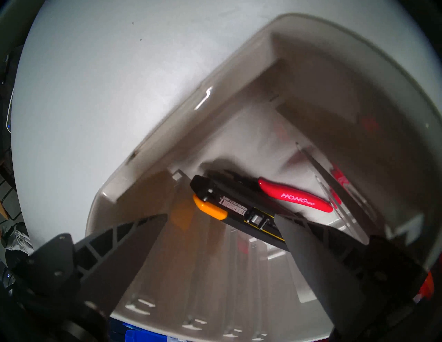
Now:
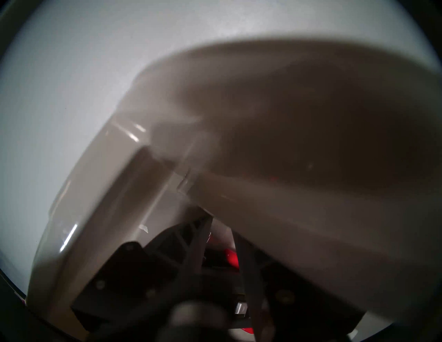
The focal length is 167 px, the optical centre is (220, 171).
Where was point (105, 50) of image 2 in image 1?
[148, 80]
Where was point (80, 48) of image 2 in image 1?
[128, 81]
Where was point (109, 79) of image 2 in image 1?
[155, 100]
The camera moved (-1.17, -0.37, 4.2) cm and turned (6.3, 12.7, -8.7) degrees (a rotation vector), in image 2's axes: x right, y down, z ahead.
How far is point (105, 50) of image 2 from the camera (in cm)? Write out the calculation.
In image 1: (148, 80)
Lens distortion: too large to triangulate
Depth: about 7.3 cm
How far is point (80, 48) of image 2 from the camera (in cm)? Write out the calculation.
In image 1: (128, 81)
Lens distortion: too large to triangulate
Depth: about 7.0 cm
